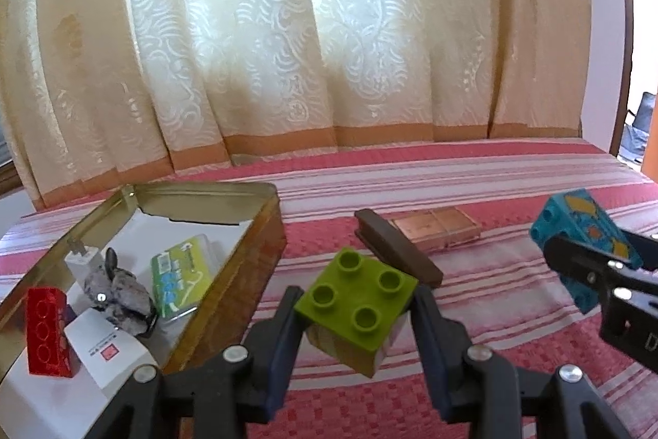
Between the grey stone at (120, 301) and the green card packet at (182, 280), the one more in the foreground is the grey stone.
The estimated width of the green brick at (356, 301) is 3.2 cm.
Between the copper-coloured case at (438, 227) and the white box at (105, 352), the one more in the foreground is the white box.
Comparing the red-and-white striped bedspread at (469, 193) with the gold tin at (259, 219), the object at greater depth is the red-and-white striped bedspread.
